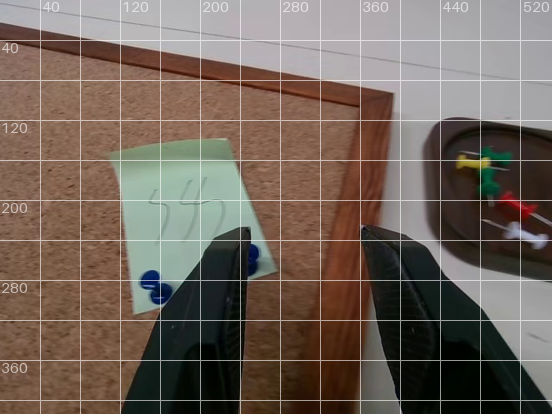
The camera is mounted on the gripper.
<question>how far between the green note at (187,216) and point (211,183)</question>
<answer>Roughly 0.020 m.</answer>
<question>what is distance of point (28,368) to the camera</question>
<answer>Roughly 0.102 m.</answer>
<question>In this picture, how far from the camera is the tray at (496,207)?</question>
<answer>Roughly 0.147 m.</answer>
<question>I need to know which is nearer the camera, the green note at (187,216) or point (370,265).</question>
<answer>Point (370,265).</answer>
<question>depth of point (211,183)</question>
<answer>Roughly 0.150 m.</answer>
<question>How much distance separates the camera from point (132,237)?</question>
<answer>Roughly 0.132 m.</answer>
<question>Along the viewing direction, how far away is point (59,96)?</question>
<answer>Roughly 0.187 m.</answer>
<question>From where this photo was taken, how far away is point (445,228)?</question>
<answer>Roughly 0.141 m.</answer>
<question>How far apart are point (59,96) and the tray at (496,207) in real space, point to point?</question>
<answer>Roughly 0.229 m.</answer>
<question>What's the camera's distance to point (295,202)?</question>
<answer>Roughly 0.146 m.</answer>
